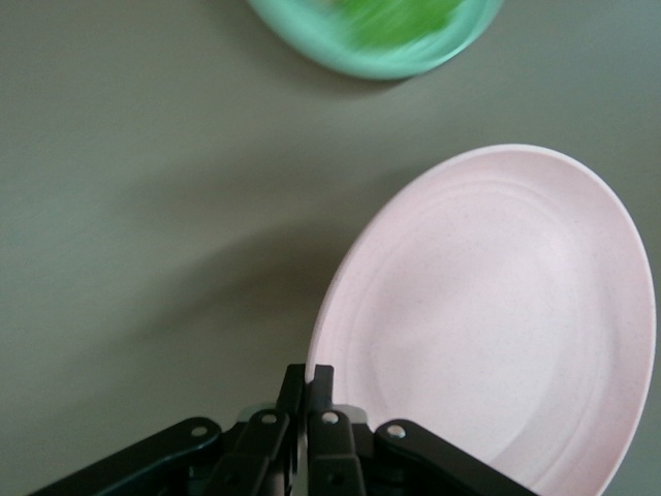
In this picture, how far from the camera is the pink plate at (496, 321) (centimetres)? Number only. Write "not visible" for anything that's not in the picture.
19.4
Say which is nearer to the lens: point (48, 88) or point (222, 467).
point (222, 467)
